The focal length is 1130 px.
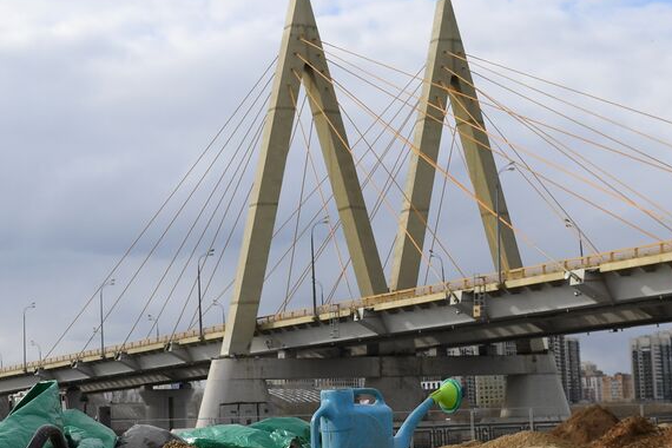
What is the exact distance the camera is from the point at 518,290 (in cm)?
3478

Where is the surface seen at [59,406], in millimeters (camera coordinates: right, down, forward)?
(-1834, 1211, 7310)

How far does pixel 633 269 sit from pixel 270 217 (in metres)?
10.6

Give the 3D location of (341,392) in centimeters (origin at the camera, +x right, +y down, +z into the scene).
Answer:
(3, 137, 923)

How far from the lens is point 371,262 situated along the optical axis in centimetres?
3748

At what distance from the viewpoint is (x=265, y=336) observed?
1623 inches

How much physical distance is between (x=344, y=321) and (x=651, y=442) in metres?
16.9

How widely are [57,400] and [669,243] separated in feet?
87.2

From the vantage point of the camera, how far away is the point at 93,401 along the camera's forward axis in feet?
230

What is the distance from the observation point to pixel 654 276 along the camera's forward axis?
3176 cm

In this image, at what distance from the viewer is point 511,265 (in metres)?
37.4

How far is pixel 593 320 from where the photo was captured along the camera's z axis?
35.2m

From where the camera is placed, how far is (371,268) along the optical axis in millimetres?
37467

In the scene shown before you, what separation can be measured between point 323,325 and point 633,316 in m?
10.6

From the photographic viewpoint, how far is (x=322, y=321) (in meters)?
39.3

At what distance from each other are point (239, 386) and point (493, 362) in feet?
31.8

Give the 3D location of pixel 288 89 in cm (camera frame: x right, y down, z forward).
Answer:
(-154, -420, 3558)

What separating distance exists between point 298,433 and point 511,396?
30.9 metres
